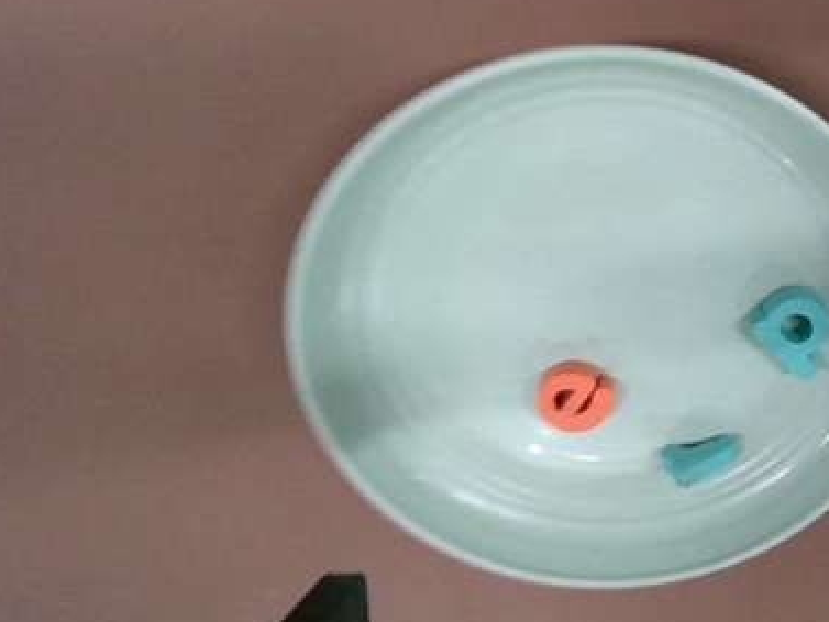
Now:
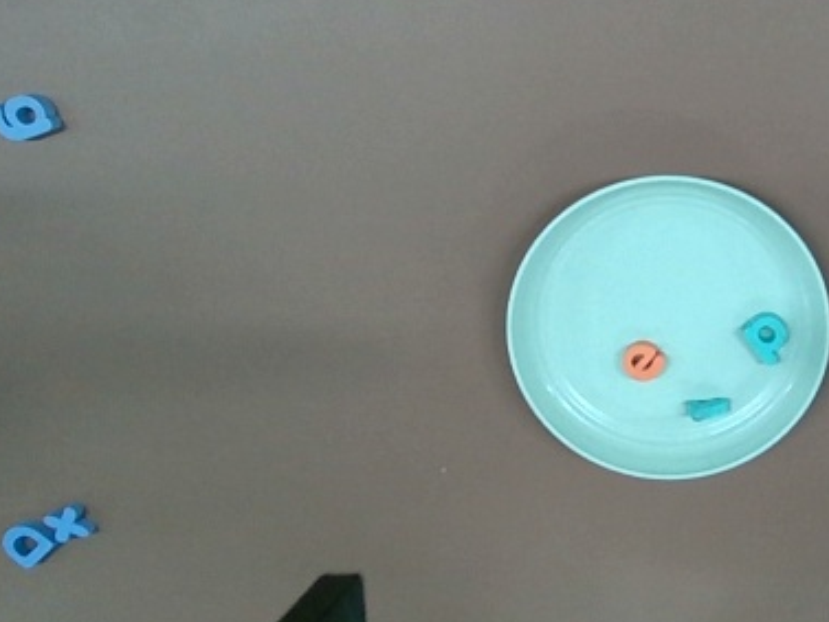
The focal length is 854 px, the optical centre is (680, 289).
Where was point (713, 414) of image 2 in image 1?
[713, 468]
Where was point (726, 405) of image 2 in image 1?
[735, 448]
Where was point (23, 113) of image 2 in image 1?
out of view
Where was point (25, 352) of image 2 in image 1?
out of view
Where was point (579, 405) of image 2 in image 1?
[473, 479]
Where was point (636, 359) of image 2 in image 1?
[562, 396]
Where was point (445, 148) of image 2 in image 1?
[97, 34]
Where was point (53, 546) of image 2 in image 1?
out of view
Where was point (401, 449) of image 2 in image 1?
[186, 573]
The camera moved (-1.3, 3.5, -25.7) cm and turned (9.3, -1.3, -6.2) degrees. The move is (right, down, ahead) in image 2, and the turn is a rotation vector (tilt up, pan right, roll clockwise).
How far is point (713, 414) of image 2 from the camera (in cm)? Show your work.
In image 1: (713, 468)
Lens distortion: small
Without the rotation = (713, 468) rotated by (-9.3, 1.3, 6.2) degrees = (706, 623)
Parallax in y = 623 - 414 = 209 px
Pixels from centre = 623 - 289 = 334 px
Depth = (focal length · move down - pixels from centre · move ahead) / parallax = (854 · 3.5 - 334 · (-25.7)) / 209 = (2989 - (-8583.8)) / 209 = 11572.8 / 209 = 55.4 cm
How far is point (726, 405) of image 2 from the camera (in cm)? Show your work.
In image 1: (735, 448)
Lens distortion: small
Without the rotation = (735, 448) rotated by (-9.3, 1.3, 6.2) degrees = (731, 604)
Parallax in y = 604 - 405 = 199 px
Pixels from centre = 604 - 289 = 315 px
Depth = (focal length · move down - pixels from centre · move ahead) / parallax = (854 · 3.5 - 315 · (-25.7)) / 199 = (2989 - (-8095.5)) / 199 = 11084.5 / 199 = 55.7 cm
